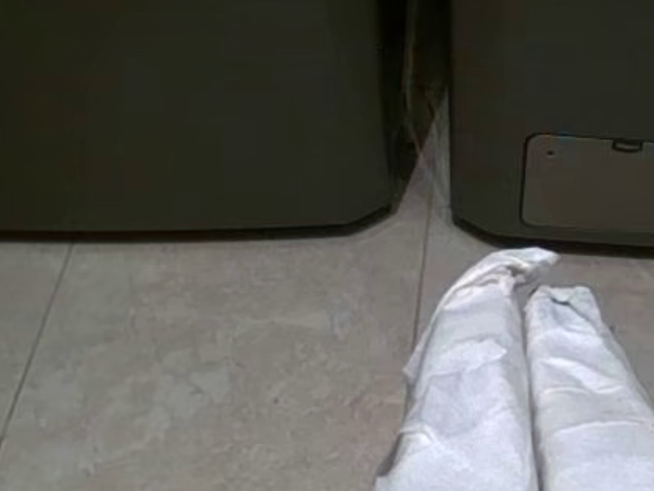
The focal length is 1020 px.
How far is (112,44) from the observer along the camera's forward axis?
2.759ft

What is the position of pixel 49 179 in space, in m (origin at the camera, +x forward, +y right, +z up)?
(0.969, -0.248, 0.057)

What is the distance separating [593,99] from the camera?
2.672 ft

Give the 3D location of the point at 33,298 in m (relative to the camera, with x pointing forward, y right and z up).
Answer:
(1.003, -0.275, -0.052)

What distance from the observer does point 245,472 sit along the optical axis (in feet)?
2.815

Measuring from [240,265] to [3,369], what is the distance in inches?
9.20

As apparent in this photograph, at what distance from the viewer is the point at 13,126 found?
3.011ft

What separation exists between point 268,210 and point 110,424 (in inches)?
9.56

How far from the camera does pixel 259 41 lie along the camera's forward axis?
2.721 feet

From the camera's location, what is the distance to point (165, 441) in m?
0.888

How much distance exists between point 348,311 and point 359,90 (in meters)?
0.204

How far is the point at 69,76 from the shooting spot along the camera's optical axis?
0.871 meters

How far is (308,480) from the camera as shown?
847 millimetres

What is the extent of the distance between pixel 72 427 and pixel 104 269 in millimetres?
176

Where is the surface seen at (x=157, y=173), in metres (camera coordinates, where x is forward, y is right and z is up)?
(0.950, -0.149, 0.062)

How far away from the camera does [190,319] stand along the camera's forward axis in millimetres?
969

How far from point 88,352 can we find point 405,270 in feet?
0.985
